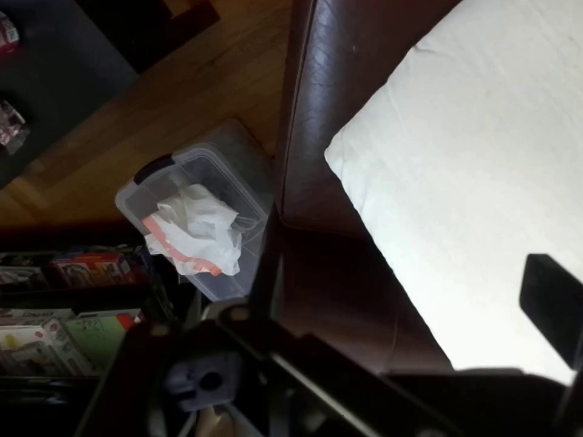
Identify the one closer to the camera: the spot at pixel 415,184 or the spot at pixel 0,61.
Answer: the spot at pixel 415,184
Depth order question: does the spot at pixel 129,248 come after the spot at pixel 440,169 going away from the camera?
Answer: yes
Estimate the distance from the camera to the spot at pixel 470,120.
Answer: 46.9 centimetres
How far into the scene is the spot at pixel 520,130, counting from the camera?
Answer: 43.5 centimetres
